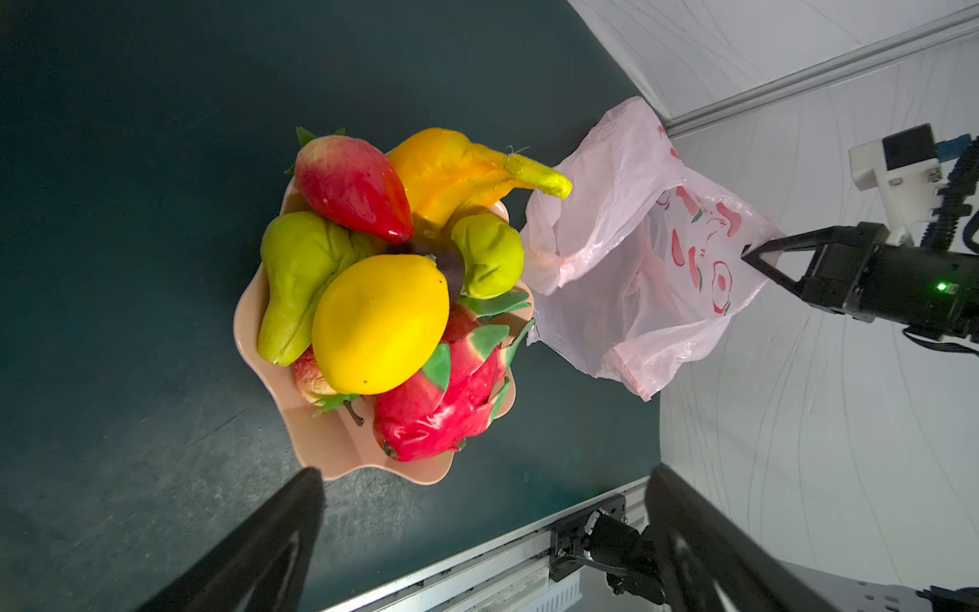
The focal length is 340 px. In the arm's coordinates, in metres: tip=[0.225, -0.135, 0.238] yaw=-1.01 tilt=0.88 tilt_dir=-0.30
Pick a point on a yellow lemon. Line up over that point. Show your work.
Yellow lemon: at (382, 313)
Spot straight below the gripper: (310, 396)
Offset right in the picture ~ 0.014 m
Offset up in the picture ~ 0.048 m
Picture right, in the arm's axes = (cos(yaw), sin(yaw)) = (cos(-1.01), sin(-1.01)) = (0.532, -0.847)
Picture up, in the arm's axes = (-sin(yaw), cos(yaw)) = (0.847, 0.532)
Move = offset right * picture right + offset up * picture up = 0.014 * (0.532, -0.847) + 0.048 * (0.847, 0.532) = (0.048, 0.014) m
Goal = tip + move = (0.225, -0.135) + (0.048, 0.014) = (0.273, -0.121) m
Length of the move = sqrt(0.048**2 + 0.014**2) = 0.050 m
Lined up before moving (within 0.02 m)? 0.050 >= 0.02, so no
